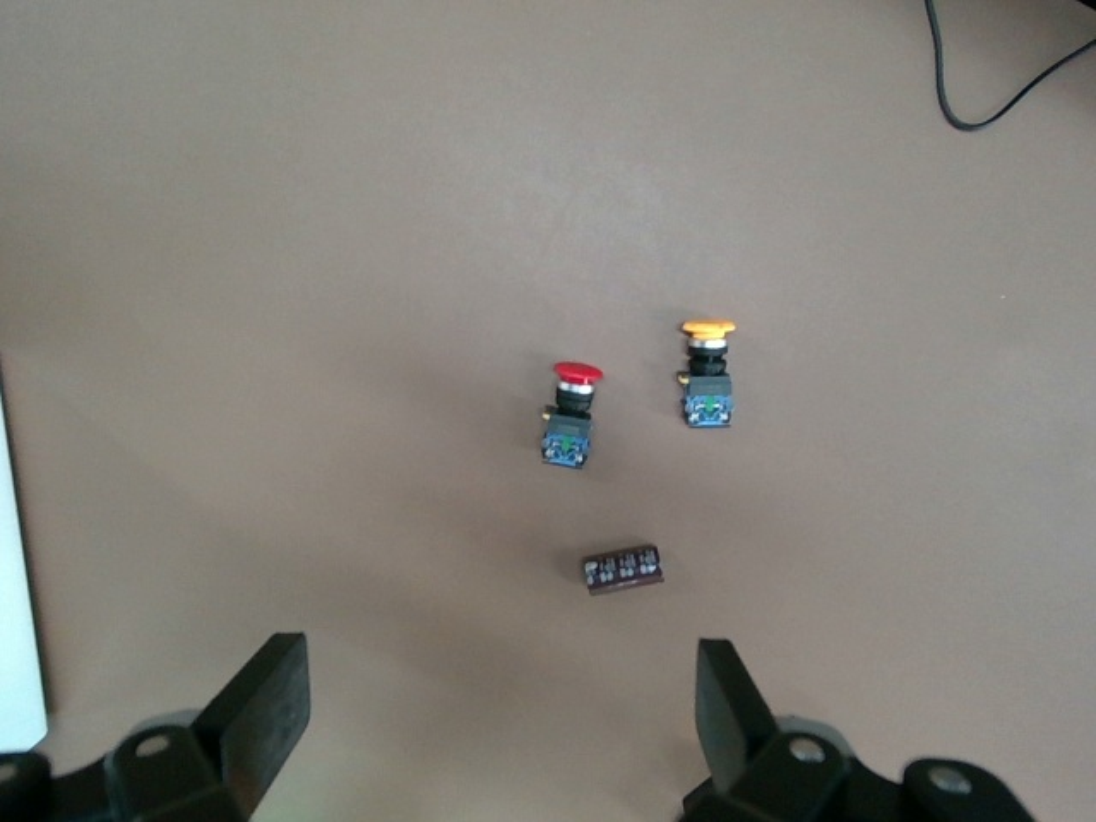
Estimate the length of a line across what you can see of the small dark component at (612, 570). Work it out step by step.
Physical size ≈ 6.3 cm
Opposite edges: (583, 576), (660, 561)
Apparent size = √((660 - 583)² + (576 - 561)²) = 78 px
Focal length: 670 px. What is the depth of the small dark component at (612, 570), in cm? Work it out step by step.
Depth = focal length · physical size / apparent size = 670 · 6.3 / 78 = 54.1 cm
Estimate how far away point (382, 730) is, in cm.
59.3
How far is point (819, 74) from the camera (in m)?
0.48
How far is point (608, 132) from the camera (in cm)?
49.8
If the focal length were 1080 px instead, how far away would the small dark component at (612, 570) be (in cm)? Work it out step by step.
Depth = focal length · physical size / apparent size = 1080 · 6.3 / 78 = 87.2 cm
